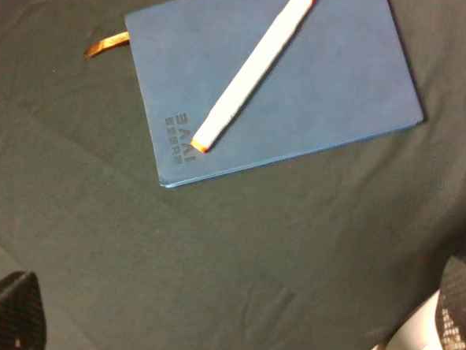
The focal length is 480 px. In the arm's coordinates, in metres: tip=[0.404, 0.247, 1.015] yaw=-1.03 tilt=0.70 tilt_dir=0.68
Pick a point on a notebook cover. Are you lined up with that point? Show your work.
Notebook cover: pixel (338, 86)
Going straight down, the gripper lands at: (264, 315)
Error right in the picture ≈ 0.067 m
Error up in the picture ≈ 0.177 m
Picture right, in the arm's axes = (cos(yaw), sin(yaw)) = (cos(-1.03), sin(-1.03)) = (0.515, -0.857)
Picture up, in the arm's axes = (-sin(yaw), cos(yaw)) = (0.857, 0.515)
Move = error right × picture right + error up × picture up = 0.067 × (0.515, -0.857) + 0.177 × (0.857, 0.515) = (0.186, 0.034) m
Goal = tip + move = (0.404, 0.247) + (0.186, 0.034) = (0.590, 0.281) m
Distance to move = √(0.186² + 0.034²) = 0.189 m
Lined up (within 0.02 m)? 0.189 ≥ 0.02, so no
